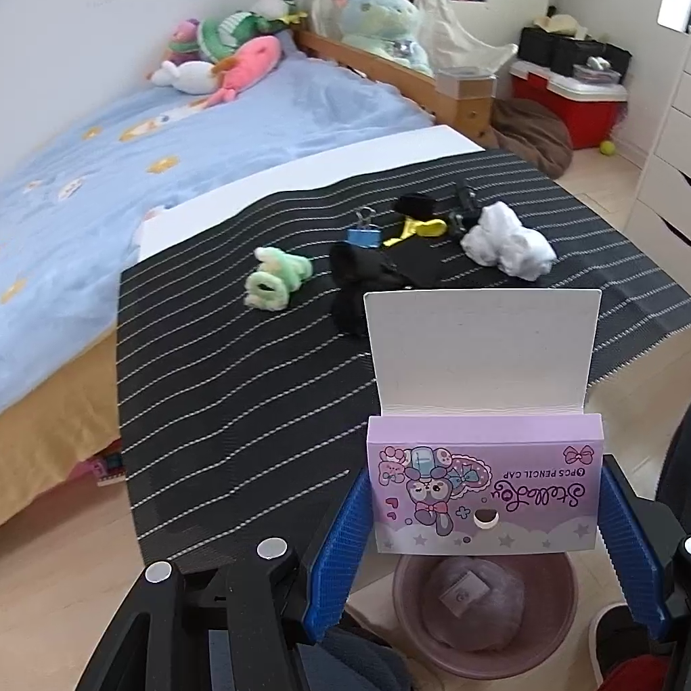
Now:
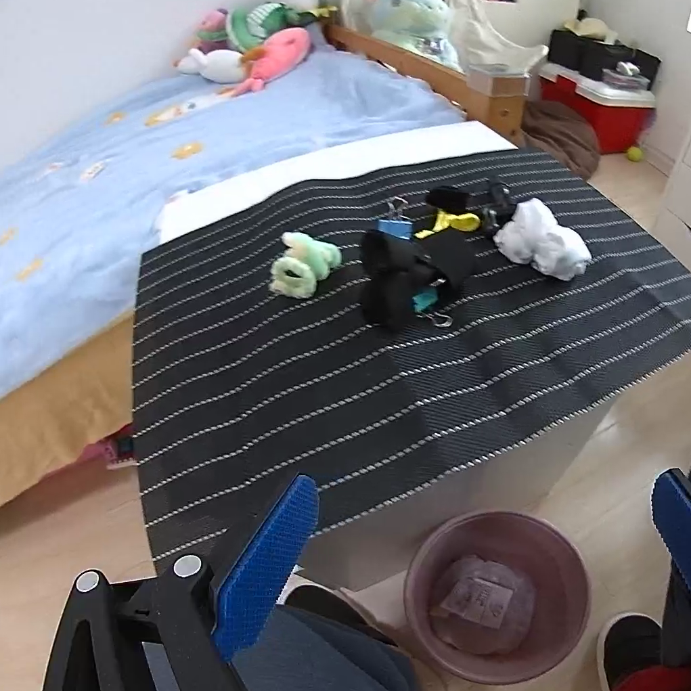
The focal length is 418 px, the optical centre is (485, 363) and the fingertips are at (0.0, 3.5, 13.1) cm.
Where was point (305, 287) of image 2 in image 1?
[278, 300]
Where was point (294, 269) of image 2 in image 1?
[267, 282]
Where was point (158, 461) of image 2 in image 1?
[146, 475]
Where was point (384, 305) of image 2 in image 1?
[354, 314]
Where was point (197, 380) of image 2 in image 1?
[179, 395]
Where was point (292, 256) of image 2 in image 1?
[264, 270]
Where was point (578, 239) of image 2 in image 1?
[542, 240]
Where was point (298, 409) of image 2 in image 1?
[277, 418]
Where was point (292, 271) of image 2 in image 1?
[265, 284]
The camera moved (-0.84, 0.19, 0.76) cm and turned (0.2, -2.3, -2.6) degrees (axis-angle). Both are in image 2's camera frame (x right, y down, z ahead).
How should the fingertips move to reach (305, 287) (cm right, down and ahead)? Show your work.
In image 1: (278, 300)
Lens distortion: too large to triangulate
Depth ≈ 24.2 cm
Right of the camera ≈ -11.3 cm
Down from the camera ≈ -4.7 cm
From the fingertips = (right, down, depth) - fingertips = (-11.3, -4.7, 24.2) - (0.0, 3.5, 13.1) = (-11.3, -8.2, 11.1) cm
Would closing now pinch that exact spot? no
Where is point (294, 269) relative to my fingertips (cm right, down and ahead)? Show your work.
In image 1: (267, 282)
Lens distortion: too large to triangulate
Depth ≈ 23.1 cm
Right of the camera ≈ -11.7 cm
Down from the camera ≈ -5.7 cm
From the fingertips = (right, down, depth) - fingertips = (-11.7, -5.7, 23.1) - (0.0, 3.5, 13.1) = (-11.7, -9.2, 10.0) cm
Would closing now pinch that exact spot? no
